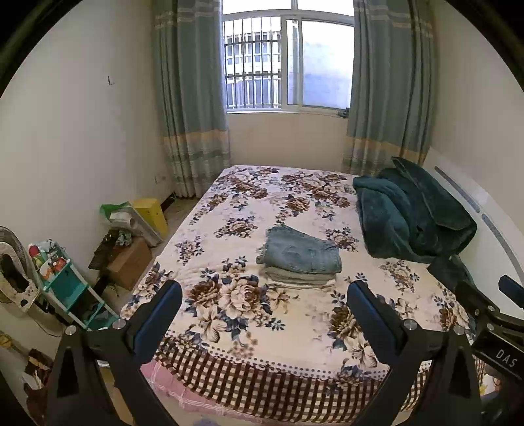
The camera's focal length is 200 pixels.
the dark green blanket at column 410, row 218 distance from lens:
95.0cm
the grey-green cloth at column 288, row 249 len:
34.0cm
